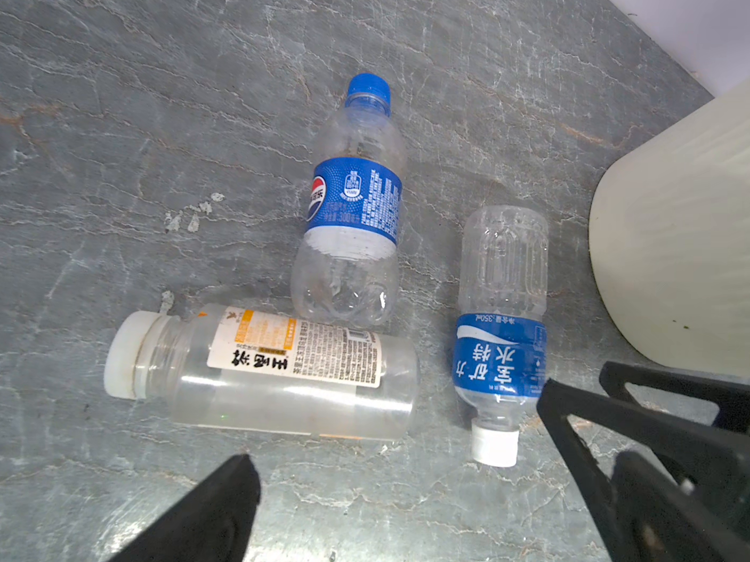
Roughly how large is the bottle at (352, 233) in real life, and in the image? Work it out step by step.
True size ~ 15.8 cm
Endpoints: (338, 324), (379, 77)
Size in pixels = sqrt((379 - 338)**2 + (324 - 77)**2) = 250 px
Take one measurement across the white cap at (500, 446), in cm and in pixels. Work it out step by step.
True size ~ 3.0 cm
Endpoints: (472, 441), (518, 450)
Size in pixels = sqrt((518 - 472)**2 + (450 - 441)**2) = 47 px
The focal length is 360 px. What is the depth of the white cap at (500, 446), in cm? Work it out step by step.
Distance = focal length * true size / size in pixels = 360 * 3.0 / 47 = 23.0 cm
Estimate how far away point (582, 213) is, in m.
0.356
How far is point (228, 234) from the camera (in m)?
0.232
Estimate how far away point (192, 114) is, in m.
0.235
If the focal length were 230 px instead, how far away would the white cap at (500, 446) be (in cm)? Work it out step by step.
Distance = focal length * true size / size in pixels = 230 * 3.0 / 47 = 14.7 cm
